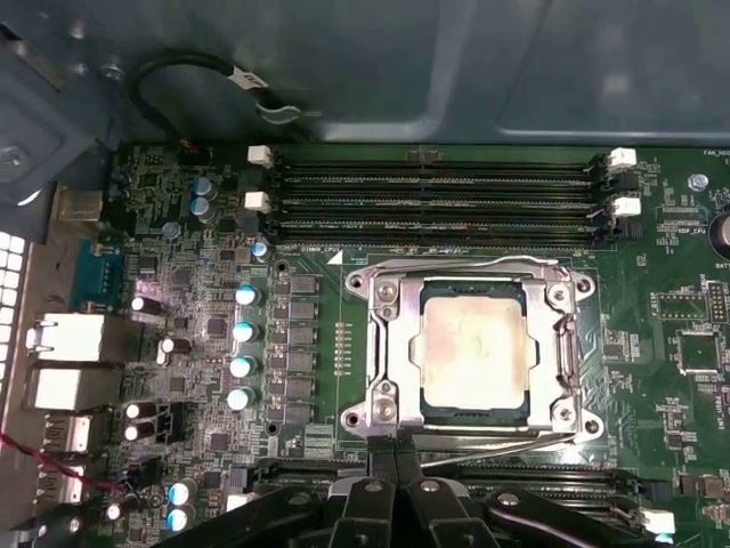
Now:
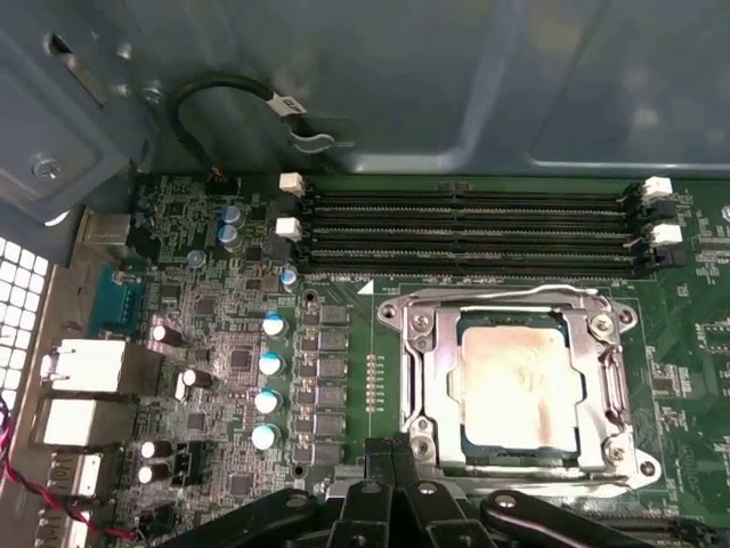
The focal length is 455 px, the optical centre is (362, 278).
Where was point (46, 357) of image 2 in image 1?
[30, 331]
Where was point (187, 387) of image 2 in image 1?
[167, 354]
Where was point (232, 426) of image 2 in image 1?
[210, 388]
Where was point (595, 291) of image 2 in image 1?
[556, 262]
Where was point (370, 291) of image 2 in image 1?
[339, 261]
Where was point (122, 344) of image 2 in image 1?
[101, 317]
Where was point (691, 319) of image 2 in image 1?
[647, 288]
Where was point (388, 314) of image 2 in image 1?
[356, 283]
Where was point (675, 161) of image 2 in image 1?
[647, 129]
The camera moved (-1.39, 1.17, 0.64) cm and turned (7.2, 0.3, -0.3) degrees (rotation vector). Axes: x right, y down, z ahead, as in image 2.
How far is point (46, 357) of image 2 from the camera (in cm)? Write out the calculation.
Same point in image 1: (30, 331)
Lens distortion: small
Without the rotation = (30, 331) rotated by (-7.2, -0.3, 0.3) degrees = (18, 389)
Disparity in y = 389 - 357 = 32 px
Pixels from centre = 389 - 278 = 111 px
Depth = (focal length * move down - pixels from centre * move ahead) / disparity = (455 * 1.17 - 111 * 0.64) / 32 = (532.35 - 71.04) / 32 = 461.31 / 32 = 14.4 cm
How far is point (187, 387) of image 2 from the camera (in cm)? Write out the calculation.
Same point in image 1: (167, 354)
Lens distortion: small
Without the rotation = (167, 354) rotated by (-7.2, -0.3, 0.3) degrees = (158, 414)
Disparity in x = 158 - 187 = -29 px
Pixels from centre = 158 - 362 = -204 px
Depth = (focal length * move right - pixels from centre * move ahead) / disparity = (455 * (-1.39) - (-204) * 0.64) / (-29) = (-632.45 - (-130.56)) / (-29) = -501.89 / (-29) = 17.3 cm
